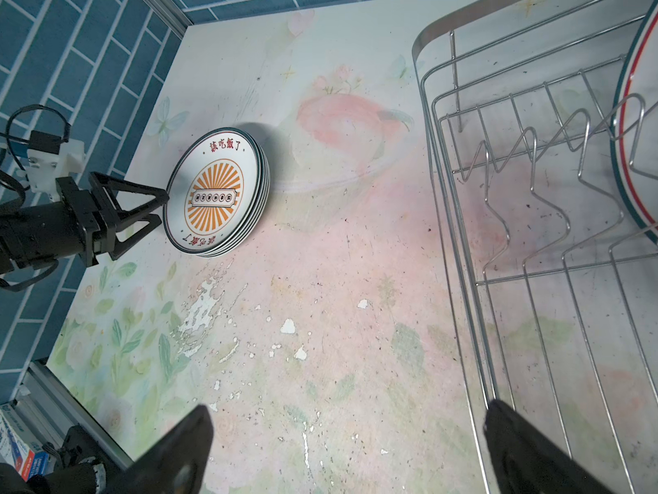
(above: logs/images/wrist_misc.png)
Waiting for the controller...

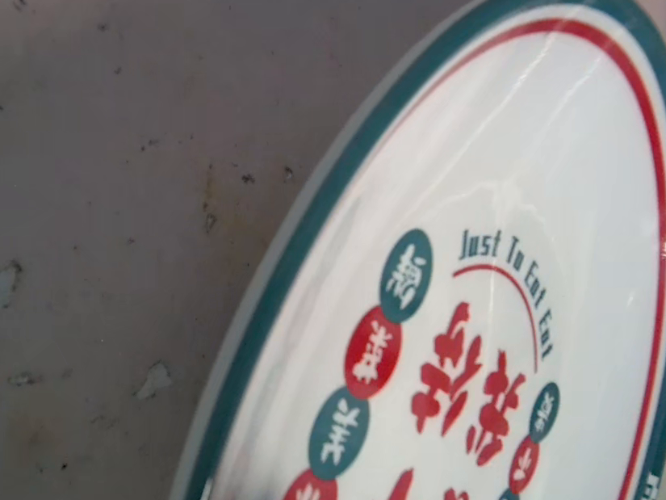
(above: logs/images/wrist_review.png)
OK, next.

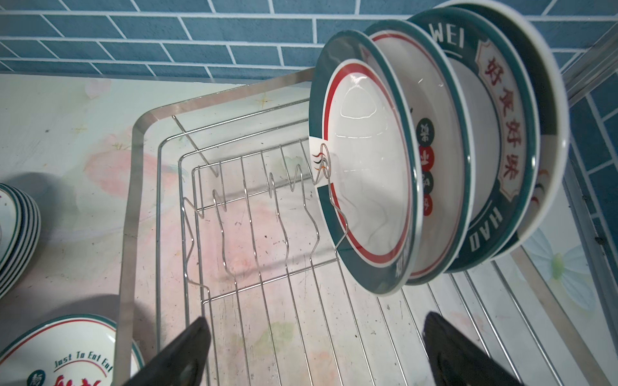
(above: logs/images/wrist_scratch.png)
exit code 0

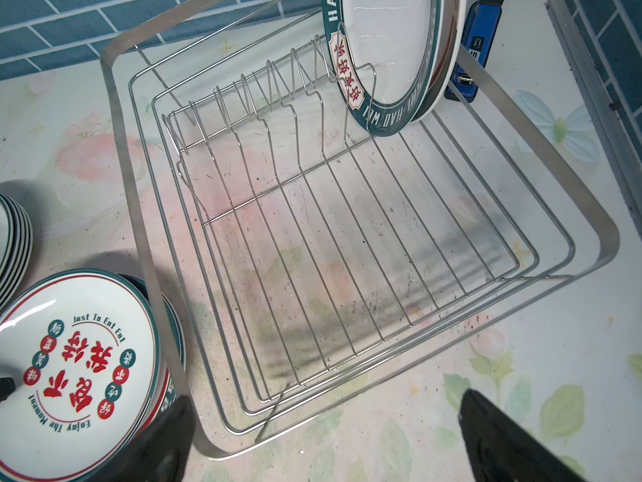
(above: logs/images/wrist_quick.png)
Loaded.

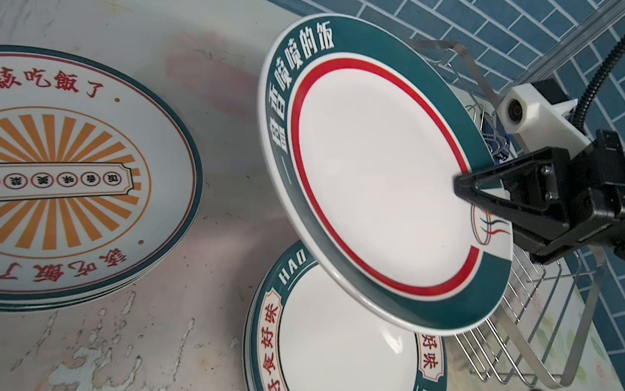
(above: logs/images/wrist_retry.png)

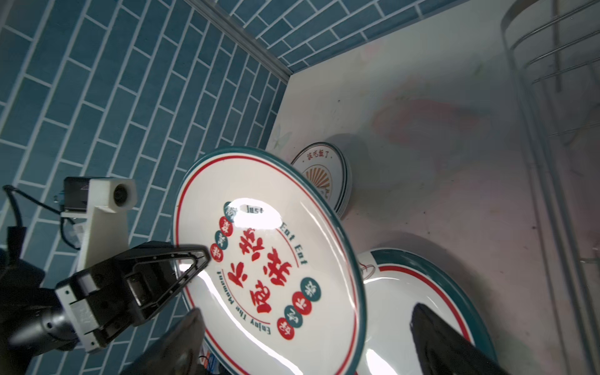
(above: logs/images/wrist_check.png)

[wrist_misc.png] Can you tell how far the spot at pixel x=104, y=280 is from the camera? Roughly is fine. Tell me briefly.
54 centimeters, roughly.
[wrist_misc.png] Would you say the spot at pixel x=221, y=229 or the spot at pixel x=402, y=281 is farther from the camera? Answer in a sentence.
That's the spot at pixel x=221, y=229.
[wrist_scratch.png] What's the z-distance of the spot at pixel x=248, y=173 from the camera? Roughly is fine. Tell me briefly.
Somewhere near 34 centimeters.
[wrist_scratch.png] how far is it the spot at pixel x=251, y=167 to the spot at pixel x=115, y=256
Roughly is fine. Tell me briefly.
22 centimeters or so.
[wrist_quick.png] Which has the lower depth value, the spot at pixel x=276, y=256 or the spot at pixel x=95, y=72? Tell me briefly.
The spot at pixel x=276, y=256.
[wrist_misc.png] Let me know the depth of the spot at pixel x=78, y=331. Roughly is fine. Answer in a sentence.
The spot at pixel x=78, y=331 sits about 53 centimeters away.
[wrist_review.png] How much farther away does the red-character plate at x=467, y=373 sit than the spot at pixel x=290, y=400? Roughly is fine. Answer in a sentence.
That's about 5 centimeters.
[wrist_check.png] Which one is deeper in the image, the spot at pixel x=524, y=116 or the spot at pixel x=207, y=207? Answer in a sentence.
The spot at pixel x=524, y=116 sits farther back.
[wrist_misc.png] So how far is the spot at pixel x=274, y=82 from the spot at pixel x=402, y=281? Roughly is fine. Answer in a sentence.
That's roughly 38 centimeters.
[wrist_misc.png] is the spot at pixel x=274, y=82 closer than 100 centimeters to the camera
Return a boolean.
True
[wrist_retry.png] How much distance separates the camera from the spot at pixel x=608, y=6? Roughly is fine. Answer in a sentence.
Its depth is about 63 centimeters.
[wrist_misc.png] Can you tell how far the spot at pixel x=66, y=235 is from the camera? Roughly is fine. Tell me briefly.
Close to 31 centimeters.
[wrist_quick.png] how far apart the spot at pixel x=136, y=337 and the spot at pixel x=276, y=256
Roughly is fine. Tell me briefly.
~18 centimeters
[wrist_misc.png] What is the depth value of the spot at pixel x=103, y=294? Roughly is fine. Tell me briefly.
53 centimeters, roughly.
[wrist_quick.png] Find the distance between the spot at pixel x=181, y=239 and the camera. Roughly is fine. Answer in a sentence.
It's roughly 35 centimeters from the lens.
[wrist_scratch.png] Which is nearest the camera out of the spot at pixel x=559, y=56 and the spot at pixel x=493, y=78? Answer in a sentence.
The spot at pixel x=493, y=78 is in front.
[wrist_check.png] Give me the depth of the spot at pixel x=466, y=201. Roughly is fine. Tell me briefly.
About 26 centimeters from the camera.
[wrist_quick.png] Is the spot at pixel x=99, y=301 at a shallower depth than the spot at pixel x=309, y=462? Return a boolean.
False
